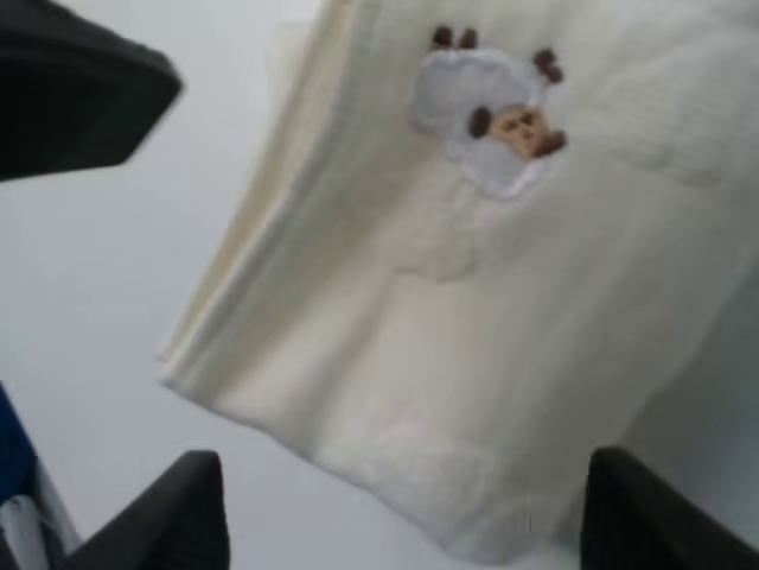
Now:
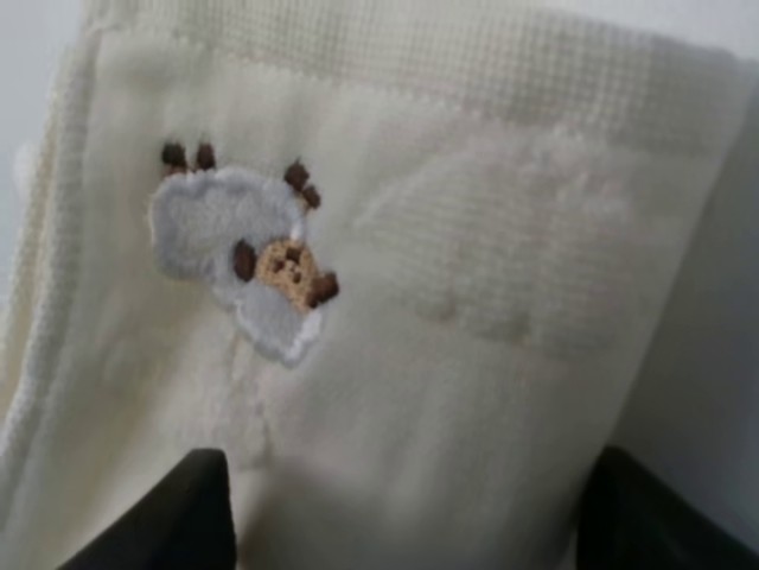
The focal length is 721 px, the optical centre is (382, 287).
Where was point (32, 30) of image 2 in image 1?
out of view
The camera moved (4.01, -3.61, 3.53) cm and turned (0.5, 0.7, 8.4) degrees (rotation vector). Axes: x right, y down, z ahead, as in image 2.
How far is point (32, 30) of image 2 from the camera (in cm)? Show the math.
Match in image 1: out of view, so can't triangulate
Depth ~ 20.2 cm
